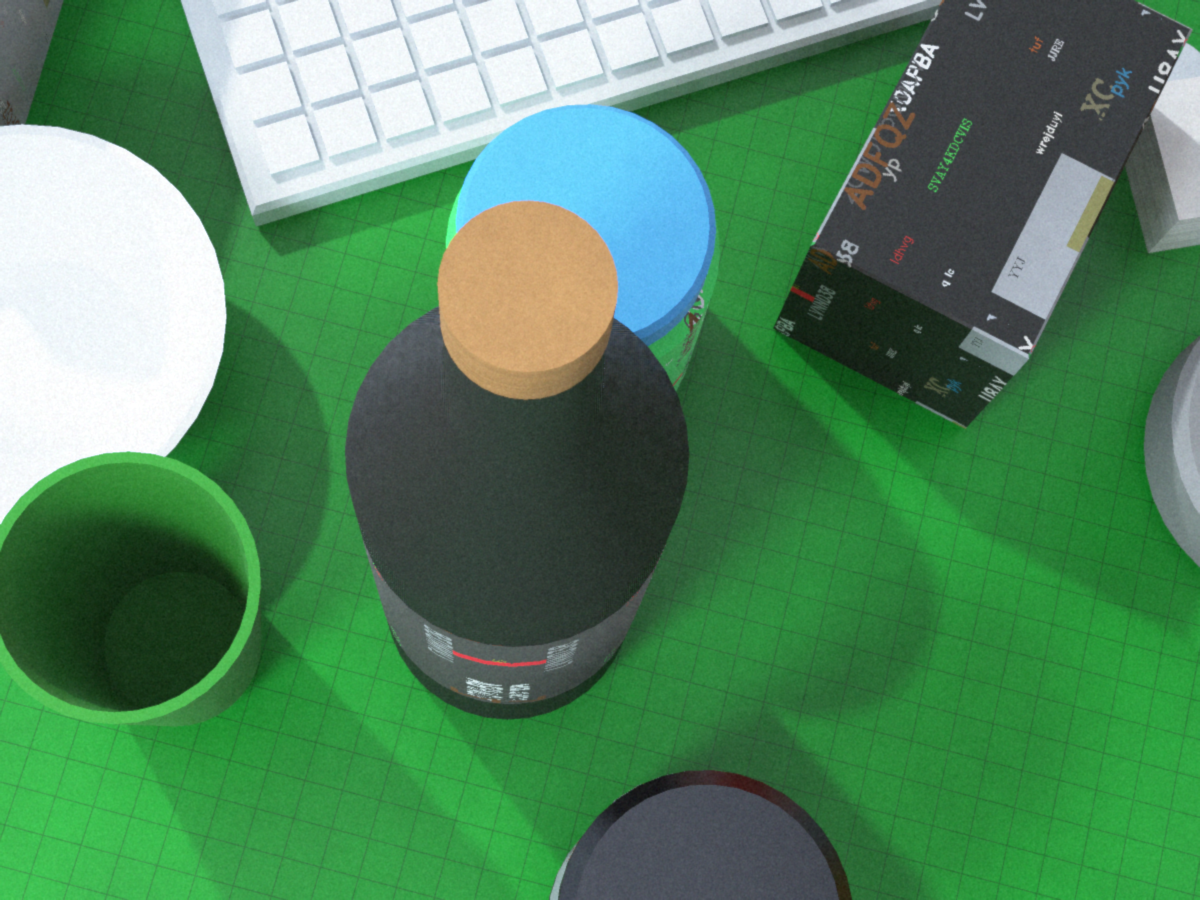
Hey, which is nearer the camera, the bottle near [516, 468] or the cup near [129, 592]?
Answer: bottle
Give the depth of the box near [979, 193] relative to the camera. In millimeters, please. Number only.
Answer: 586
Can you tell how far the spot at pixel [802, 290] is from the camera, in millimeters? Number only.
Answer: 614
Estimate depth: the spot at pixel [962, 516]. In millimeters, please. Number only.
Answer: 645
